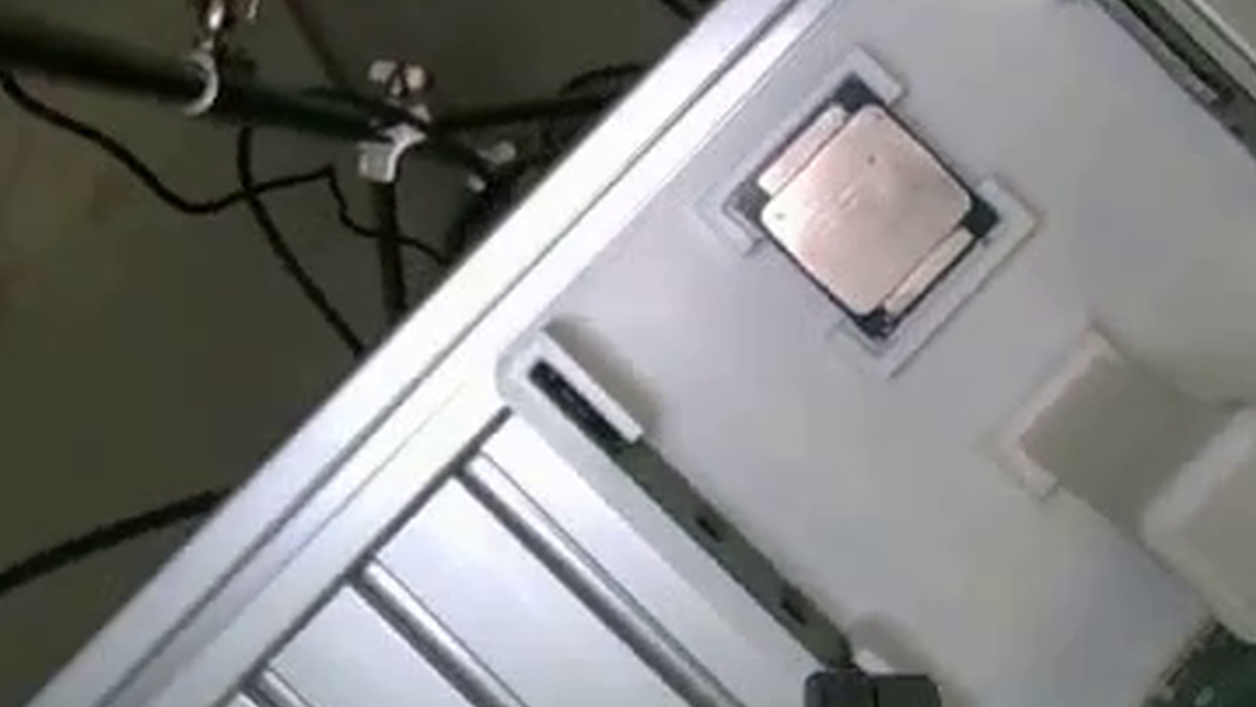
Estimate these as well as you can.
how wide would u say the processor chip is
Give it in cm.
5.1
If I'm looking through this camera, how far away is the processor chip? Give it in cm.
34.4
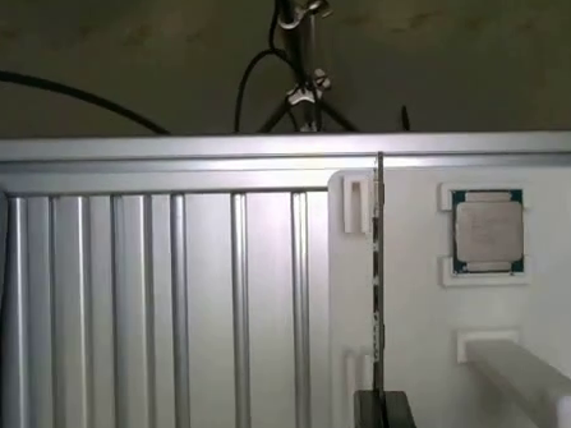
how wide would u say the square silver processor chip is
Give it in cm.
4.3
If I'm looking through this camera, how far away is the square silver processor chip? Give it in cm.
31.3
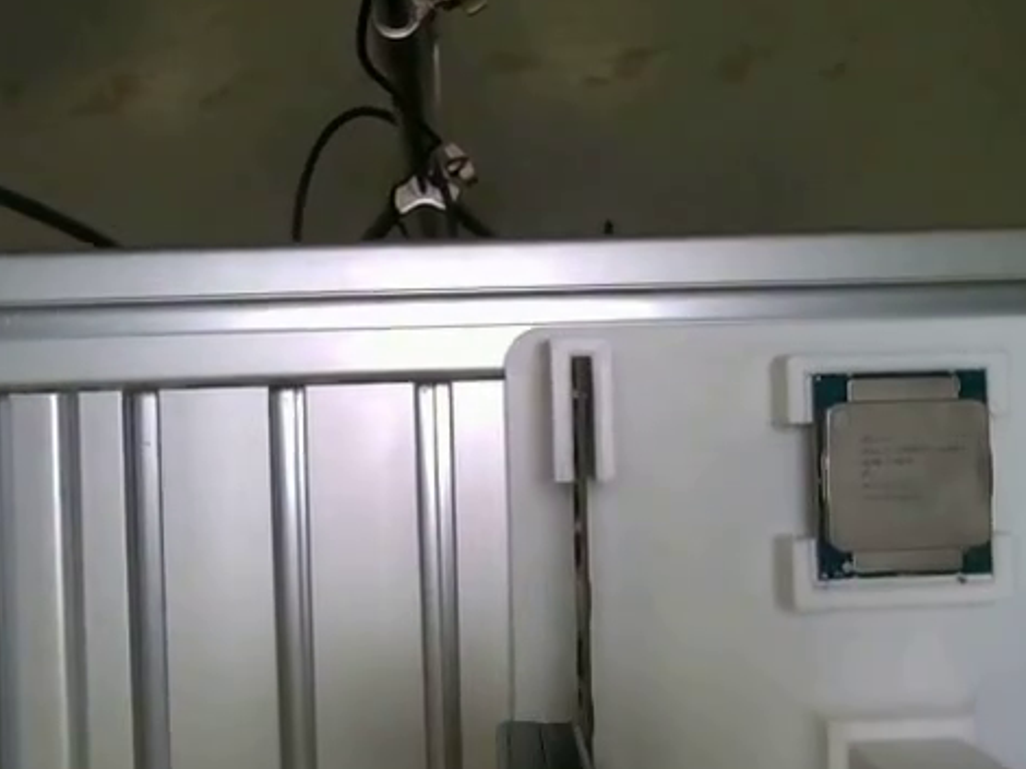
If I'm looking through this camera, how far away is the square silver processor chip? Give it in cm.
21.5
